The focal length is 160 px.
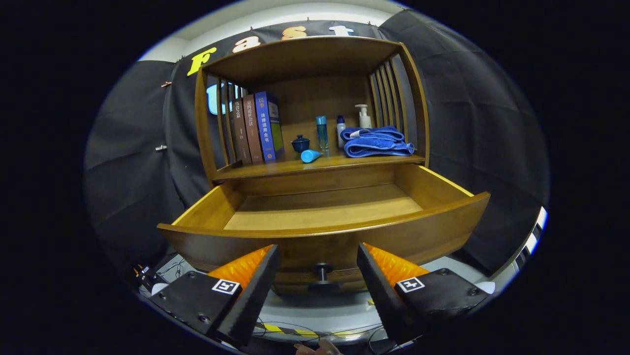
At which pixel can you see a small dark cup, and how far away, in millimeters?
(300, 143), 542 millimeters

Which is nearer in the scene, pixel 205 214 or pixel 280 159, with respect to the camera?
pixel 205 214

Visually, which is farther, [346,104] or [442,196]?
[346,104]

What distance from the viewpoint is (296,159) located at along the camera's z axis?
0.455 metres

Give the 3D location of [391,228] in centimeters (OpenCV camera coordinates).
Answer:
(6.7, 4.6, 13.3)

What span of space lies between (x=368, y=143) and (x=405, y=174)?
0.142 meters

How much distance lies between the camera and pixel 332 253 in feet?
0.460

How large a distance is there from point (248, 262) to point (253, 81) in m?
0.669

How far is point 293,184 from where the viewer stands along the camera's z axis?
48.0cm

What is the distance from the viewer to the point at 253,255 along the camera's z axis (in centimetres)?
11.4

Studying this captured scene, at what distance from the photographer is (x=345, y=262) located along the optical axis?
0.145 m

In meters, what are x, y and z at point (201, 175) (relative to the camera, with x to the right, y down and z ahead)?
(-0.893, -0.078, 0.996)

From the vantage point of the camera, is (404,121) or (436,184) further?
(404,121)

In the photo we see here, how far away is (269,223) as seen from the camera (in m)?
0.349

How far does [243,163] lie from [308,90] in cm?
42.6

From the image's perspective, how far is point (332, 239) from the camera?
5.32 inches

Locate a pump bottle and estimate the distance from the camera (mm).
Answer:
(364, 116), 520 mm

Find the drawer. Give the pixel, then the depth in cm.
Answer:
(322, 231), 13.5 cm

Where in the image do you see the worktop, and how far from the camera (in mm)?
[295, 166], 370 mm

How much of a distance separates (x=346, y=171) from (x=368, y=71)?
49.1cm

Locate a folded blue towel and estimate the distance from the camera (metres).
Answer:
[376,141], 0.359 metres

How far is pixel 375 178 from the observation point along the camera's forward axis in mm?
471
